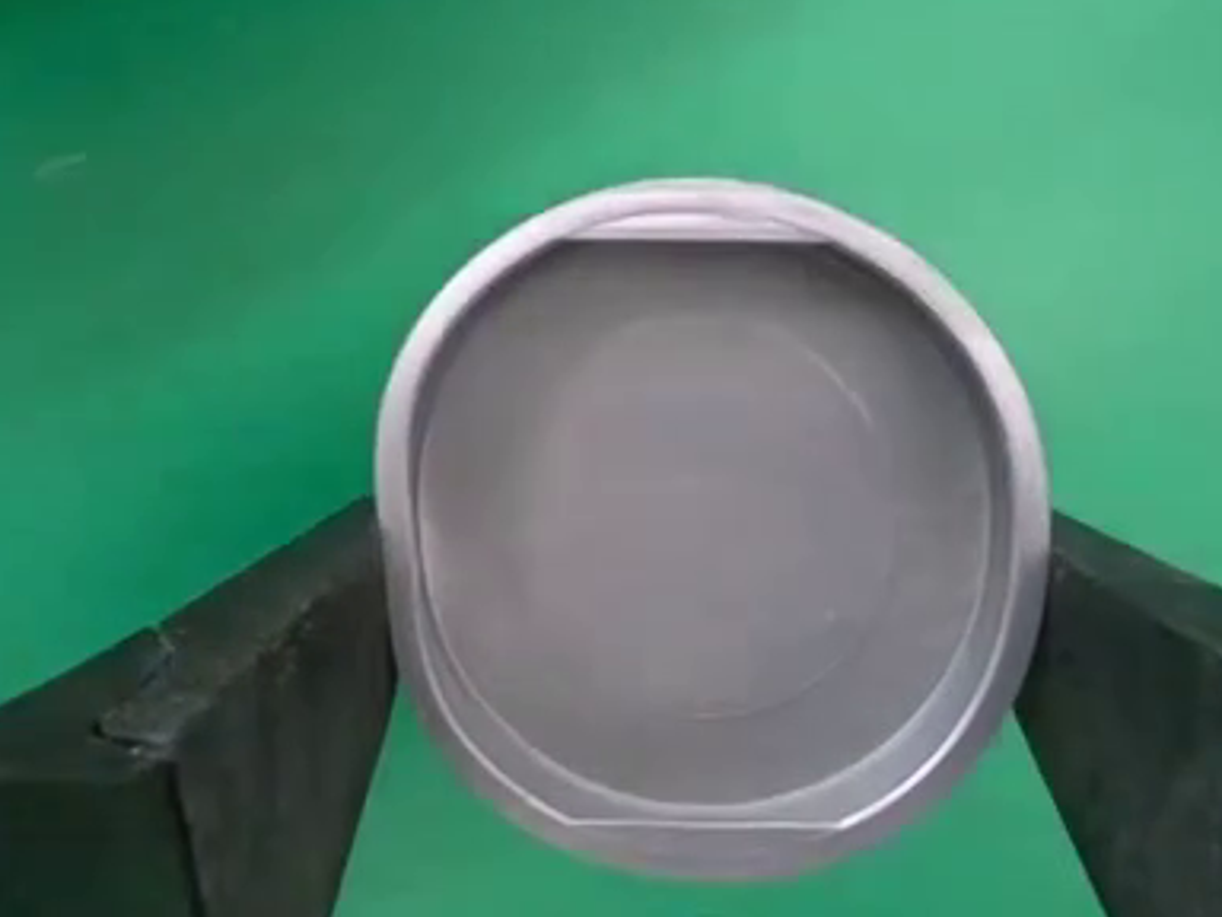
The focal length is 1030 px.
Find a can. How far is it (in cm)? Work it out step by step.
Pixel: (692, 514)
Endpoints: (380, 528), (1048, 528)
Apparent span = 1048 - 380 = 668 px
True span ≈ 6.1 cm
Depth = focal length · true span / apparent span = 1030 · 6.1 / 668 = 9.4 cm
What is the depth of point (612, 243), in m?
0.097
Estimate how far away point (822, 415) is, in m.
0.099
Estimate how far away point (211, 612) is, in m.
0.077
